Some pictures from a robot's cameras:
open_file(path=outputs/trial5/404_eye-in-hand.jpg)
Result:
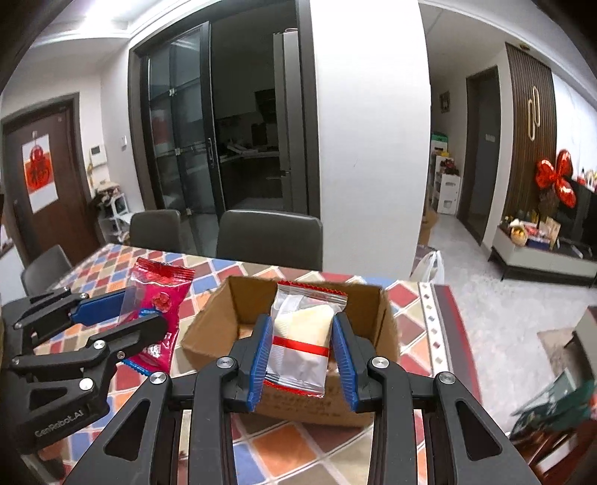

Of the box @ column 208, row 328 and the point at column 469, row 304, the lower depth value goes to the box @ column 208, row 328.
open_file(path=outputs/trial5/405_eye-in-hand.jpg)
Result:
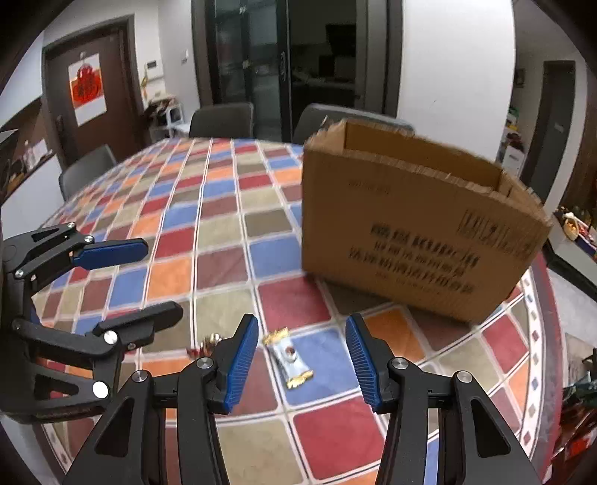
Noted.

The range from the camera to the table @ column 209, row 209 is 38.4 centimetres.
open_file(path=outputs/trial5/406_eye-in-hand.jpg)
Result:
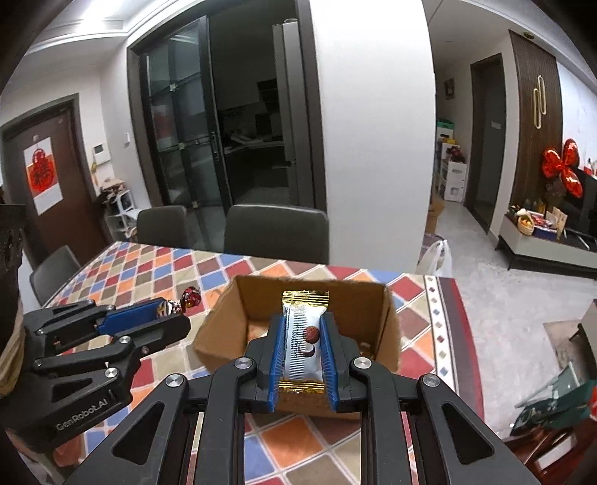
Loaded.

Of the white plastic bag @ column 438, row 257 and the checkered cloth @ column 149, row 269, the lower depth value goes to the checkered cloth.
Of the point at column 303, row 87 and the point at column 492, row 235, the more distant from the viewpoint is the point at column 492, row 235.
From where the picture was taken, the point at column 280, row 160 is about 324.1 centimetres away.
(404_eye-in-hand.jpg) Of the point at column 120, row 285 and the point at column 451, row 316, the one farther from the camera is the point at column 120, row 285.
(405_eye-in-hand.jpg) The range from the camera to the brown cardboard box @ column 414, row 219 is 16.5 centimetres.
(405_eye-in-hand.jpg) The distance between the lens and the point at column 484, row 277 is 16.3 centimetres.
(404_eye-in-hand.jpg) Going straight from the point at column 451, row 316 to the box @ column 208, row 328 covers 47.2 centimetres.
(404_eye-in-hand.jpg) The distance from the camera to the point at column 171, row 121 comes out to 132.8 centimetres.
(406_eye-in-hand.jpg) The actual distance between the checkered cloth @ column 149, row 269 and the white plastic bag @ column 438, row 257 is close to 155.3 centimetres.
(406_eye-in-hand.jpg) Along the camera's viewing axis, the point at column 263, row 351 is 8.3 centimetres out.
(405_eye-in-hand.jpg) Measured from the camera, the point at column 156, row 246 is 32.0 centimetres away.
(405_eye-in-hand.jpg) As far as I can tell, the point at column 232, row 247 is 31.3 centimetres from the camera.
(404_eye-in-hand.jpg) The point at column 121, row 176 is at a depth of 155.7 centimetres.
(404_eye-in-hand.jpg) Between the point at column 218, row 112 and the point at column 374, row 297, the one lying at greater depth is the point at column 218, row 112.
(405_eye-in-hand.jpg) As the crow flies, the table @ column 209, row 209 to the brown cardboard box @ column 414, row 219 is 34.2 centimetres.
